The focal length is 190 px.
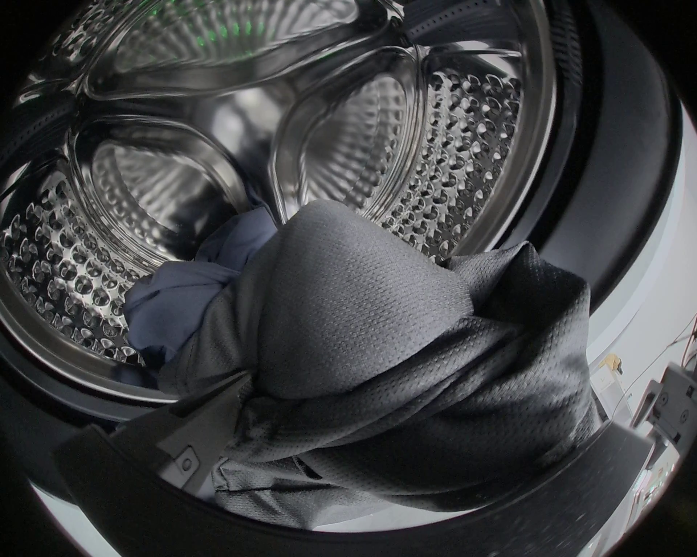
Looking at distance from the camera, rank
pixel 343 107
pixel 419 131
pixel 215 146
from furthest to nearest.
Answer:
1. pixel 419 131
2. pixel 343 107
3. pixel 215 146

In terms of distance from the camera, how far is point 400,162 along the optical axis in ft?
0.918

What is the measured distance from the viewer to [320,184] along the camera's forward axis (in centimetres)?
24.9

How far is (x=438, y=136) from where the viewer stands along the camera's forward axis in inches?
8.70

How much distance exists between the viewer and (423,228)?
0.894ft

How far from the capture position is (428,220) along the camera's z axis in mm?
264

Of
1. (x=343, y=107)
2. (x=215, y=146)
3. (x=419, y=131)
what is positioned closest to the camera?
(x=215, y=146)

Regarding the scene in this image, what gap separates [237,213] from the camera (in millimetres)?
213

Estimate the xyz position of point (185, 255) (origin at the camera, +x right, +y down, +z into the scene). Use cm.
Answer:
(-27.1, -3.8, 25.3)

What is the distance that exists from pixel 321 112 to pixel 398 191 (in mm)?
181

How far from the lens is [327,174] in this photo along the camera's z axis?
245 millimetres

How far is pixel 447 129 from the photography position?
0.203 m

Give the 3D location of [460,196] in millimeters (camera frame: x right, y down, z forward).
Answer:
(150, -110, 216)

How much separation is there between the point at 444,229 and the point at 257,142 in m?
0.259

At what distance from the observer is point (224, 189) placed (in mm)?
189

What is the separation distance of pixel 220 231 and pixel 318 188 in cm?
14.4

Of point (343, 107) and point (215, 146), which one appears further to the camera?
point (343, 107)

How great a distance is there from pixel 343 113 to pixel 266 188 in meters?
0.139

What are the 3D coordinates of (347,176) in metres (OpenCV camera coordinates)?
(-0.001, -0.159, 0.273)

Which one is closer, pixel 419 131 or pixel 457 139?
pixel 457 139

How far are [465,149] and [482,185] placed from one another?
0.056 m

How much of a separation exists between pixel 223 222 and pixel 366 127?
0.248 metres

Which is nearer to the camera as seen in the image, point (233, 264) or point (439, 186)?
point (233, 264)
